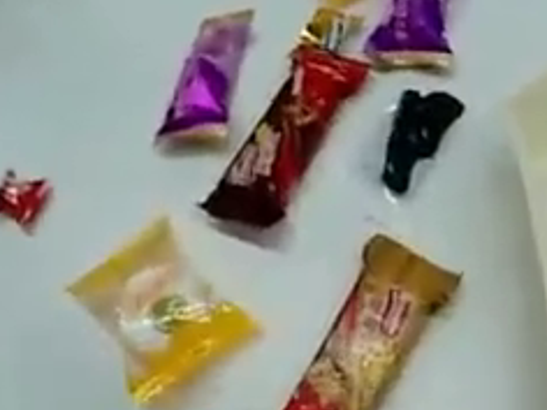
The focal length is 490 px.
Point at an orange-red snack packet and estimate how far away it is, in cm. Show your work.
Position in the image: (402, 286)
Opposite edges: (325, 341), (393, 380)
Span in the image = sqrt((393 - 325)**2 + (380 - 341)**2) = 78 px
True span ~ 2.6 cm
Distance = focal length * true span / span in the image = 490 * 2.6 / 78 = 16.3 cm
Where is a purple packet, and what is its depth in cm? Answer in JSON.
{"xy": [195, 116], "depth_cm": 21.9}
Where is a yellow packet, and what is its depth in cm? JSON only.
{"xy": [161, 309], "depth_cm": 17.5}
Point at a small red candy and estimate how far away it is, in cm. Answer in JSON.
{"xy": [22, 202], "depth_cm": 24.2}
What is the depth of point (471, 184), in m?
0.179
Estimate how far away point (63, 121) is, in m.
0.275
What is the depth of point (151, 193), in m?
0.225
